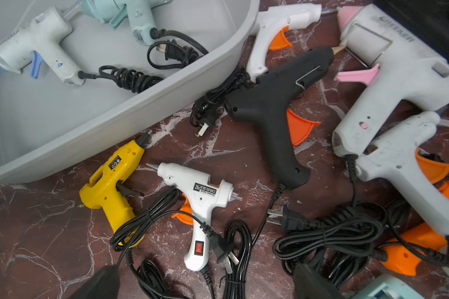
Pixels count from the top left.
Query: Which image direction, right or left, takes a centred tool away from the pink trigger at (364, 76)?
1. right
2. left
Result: 2
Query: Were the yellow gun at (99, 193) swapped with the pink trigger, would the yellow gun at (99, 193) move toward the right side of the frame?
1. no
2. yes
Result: 2
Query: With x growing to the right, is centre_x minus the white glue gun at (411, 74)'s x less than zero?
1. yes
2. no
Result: 1
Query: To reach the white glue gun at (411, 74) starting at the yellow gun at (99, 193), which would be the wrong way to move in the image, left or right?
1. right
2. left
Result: 2
